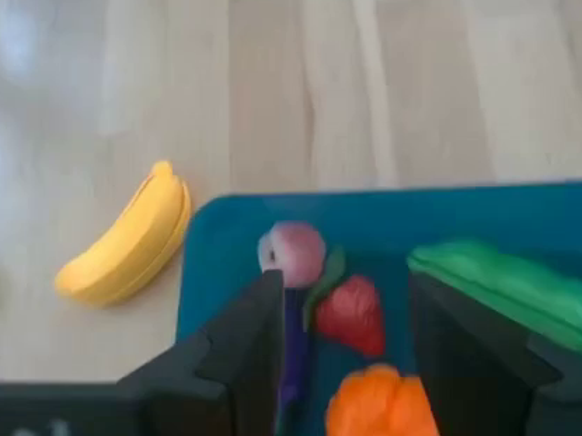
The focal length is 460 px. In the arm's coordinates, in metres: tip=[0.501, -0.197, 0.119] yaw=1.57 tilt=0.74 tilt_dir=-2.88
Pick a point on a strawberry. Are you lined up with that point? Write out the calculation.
Strawberry: pixel (349, 310)
Spot straight below the gripper: (372, 341)
Error right in the picture ≈ -0.009 m
Error up in the picture ≈ 0.013 m
Picture right, in the arm's axes = (cos(yaw), sin(yaw)) = (cos(1.57), sin(1.57)) = (0.001, 1.000)
Picture up, in the arm's axes = (-sin(yaw), cos(yaw)) = (-1.000, 0.001)
Move = error right × picture right + error up × picture up = -0.009 × (0.001, 1.000) + 0.013 × (-1.000, 0.001) = (-0.013, -0.009) m
Goal = tip + move = (0.501, -0.197) + (-0.013, -0.009) = (0.488, -0.206) m
Distance to move = √((-0.013)² + (-0.009)²) = 0.016 m
Lined up (within 0.02 m)? 0.016 < 0.02, so yes
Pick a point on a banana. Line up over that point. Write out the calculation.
Banana: pixel (117, 267)
Spot straight below the gripper: (372, 341)
Error right in the picture ≈ -0.132 m
Error up in the picture ≈ 0.041 m
Picture right, in the arm's axes = (cos(yaw), sin(yaw)) = (cos(1.57), sin(1.57)) = (0.001, 1.000)
Picture up, in the arm's axes = (-sin(yaw), cos(yaw)) = (-1.000, 0.001)
Move = error right × picture right + error up × picture up = -0.132 × (0.001, 1.000) + 0.041 × (-1.000, 0.001) = (-0.041, -0.132) m
Goal = tip + move = (0.501, -0.197) + (-0.041, -0.132) = (0.460, -0.329) m
Distance to move = √((-0.041)² + (-0.132)²) = 0.138 m
Lined up before the move (within 0.02 m)? 0.138 ≥ 0.02, so no
